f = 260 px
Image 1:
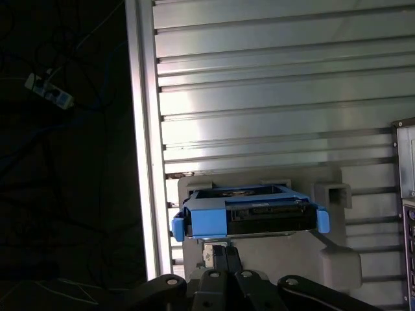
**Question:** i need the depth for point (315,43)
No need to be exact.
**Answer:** 13 inches

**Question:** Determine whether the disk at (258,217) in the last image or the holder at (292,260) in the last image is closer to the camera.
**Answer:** the disk

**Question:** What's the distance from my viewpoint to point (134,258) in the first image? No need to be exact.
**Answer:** 47 inches

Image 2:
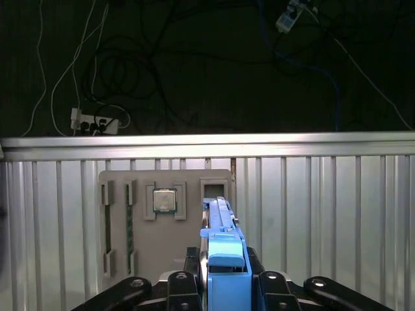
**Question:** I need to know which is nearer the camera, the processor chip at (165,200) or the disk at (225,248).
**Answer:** the disk

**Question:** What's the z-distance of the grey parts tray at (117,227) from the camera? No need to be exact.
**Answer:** 16 inches

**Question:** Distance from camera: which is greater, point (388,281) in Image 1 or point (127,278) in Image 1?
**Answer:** point (127,278) in Image 1

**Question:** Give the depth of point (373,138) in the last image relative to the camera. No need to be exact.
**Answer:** 16 inches

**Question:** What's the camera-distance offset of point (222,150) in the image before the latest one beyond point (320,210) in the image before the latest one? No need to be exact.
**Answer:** 6 inches

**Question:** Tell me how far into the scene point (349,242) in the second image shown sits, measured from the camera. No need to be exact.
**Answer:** 16 inches

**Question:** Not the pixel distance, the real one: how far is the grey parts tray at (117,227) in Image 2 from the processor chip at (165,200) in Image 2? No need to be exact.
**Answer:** 4 inches

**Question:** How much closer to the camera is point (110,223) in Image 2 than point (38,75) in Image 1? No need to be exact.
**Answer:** 31 inches

